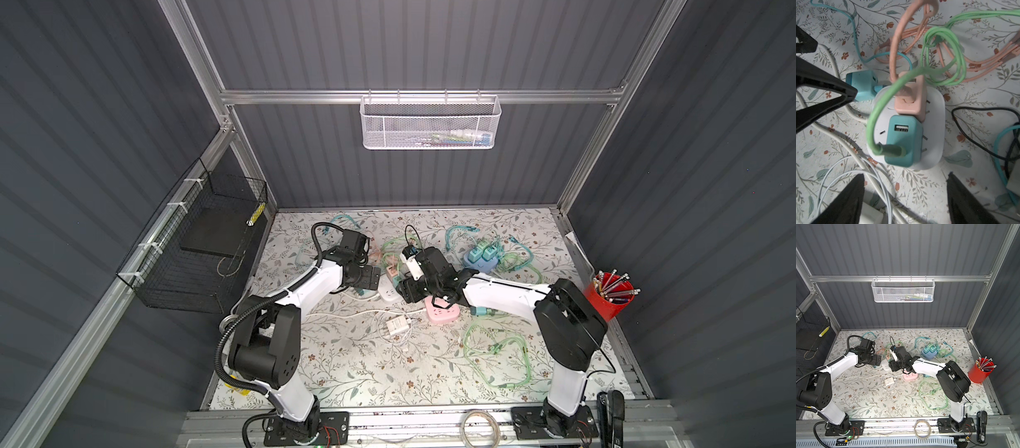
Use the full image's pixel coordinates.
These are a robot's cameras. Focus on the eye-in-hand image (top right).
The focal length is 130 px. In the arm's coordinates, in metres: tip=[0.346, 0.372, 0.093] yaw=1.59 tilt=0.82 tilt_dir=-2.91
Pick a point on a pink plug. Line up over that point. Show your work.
Pink plug: pixel (912, 98)
Where the gripper would land: (917, 169)
Gap right in the picture ~ 0.008 m, ignoring height (the point only appears left of the landing spot because of the viewpoint)
Gap up in the picture ~ 0.059 m
Picture right, in the arm's axes = (cos(yaw), sin(yaw)) = (cos(1.59), sin(1.59)) = (-0.019, 1.000)
Picture up, in the arm's axes = (-sin(yaw), cos(yaw)) = (-1.000, -0.019)
Move = gap right * picture right + gap up * picture up = 0.008 * (-0.019, 1.000) + 0.059 * (-1.000, -0.019) = (-0.059, 0.007) m
Target = tip + move = (0.346, 0.372) + (-0.059, 0.007) = (0.287, 0.379) m
Distance to move = sqrt((-0.059)**2 + 0.007**2) = 0.059 m
Lined up already (within 0.02 m)? 0.059 >= 0.02, so no
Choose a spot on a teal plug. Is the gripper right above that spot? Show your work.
Teal plug: pixel (903, 139)
Where the gripper would land: (917, 169)
Gap right in the picture ~ -0.001 m
Gap up in the picture ~ 0.028 m
Picture right, in the arm's axes = (cos(yaw), sin(yaw)) = (cos(1.59), sin(1.59)) = (-0.019, 1.000)
Picture up, in the arm's axes = (-sin(yaw), cos(yaw)) = (-1.000, -0.019)
Move = gap right * picture right + gap up * picture up = -0.001 * (-0.019, 1.000) + 0.028 * (-1.000, -0.019) = (-0.028, -0.002) m
Target = tip + move = (0.346, 0.372) + (-0.028, -0.002) = (0.318, 0.370) m
Distance to move = sqrt((-0.028)**2 + (-0.002)**2) = 0.028 m
Lined up (within 0.02 m)? 0.028 >= 0.02, so no
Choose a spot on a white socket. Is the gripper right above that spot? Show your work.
White socket: pixel (936, 108)
Where the gripper would land: (917, 169)
Gap right in the picture ~ 0.029 m
Gap up in the picture ~ 0.066 m
Picture right, in the arm's axes = (cos(yaw), sin(yaw)) = (cos(1.59), sin(1.59)) = (-0.019, 1.000)
Picture up, in the arm's axes = (-sin(yaw), cos(yaw)) = (-1.000, -0.019)
Move = gap right * picture right + gap up * picture up = 0.029 * (-0.019, 1.000) + 0.066 * (-1.000, -0.019) = (-0.067, 0.028) m
Target = tip + move = (0.346, 0.372) + (-0.067, 0.028) = (0.279, 0.400) m
Distance to move = sqrt((-0.067)**2 + 0.028**2) = 0.073 m
Lined up (within 0.02 m)? 0.073 >= 0.02, so no
